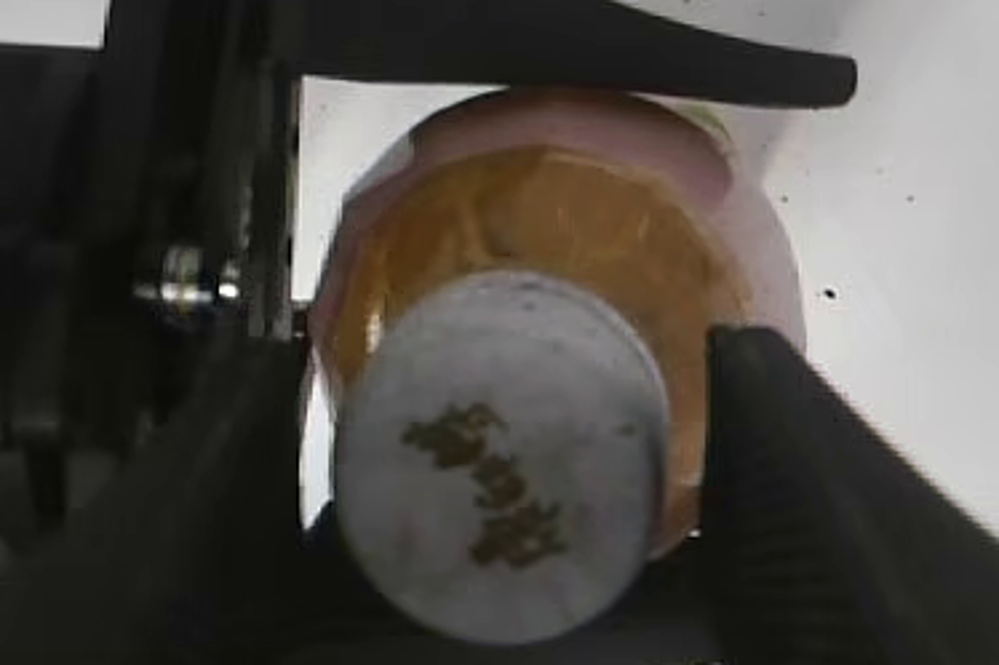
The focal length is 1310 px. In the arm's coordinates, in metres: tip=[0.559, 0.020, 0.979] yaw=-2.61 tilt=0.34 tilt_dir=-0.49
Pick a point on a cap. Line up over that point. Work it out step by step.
Cap: at (498, 463)
Going straight down, the gripper lands at: (503, 434)
Gap right in the image ≈ 0.002 m
Gap up in the image ≈ 0.003 m
Image right, in the arm's axes = (cos(yaw), sin(yaw)) = (cos(-2.61), sin(-2.61)) = (-0.862, -0.507)
Image up, in the arm's axes = (-sin(yaw), cos(yaw)) = (0.507, -0.862)
Move = gap right * image right + gap up * image up = 0.002 * (-0.862, -0.507) + 0.003 * (0.507, -0.862) = (0.000, -0.004) m
Goal = tip + move = (0.559, 0.020) + (0.000, -0.004) = (0.559, 0.016) m
Length of the move = sqrt(0.000^2 + (-0.004)^2) = 0.004 m
Lined up already (within 0.02 m)? 0.004 < 0.02, so yes
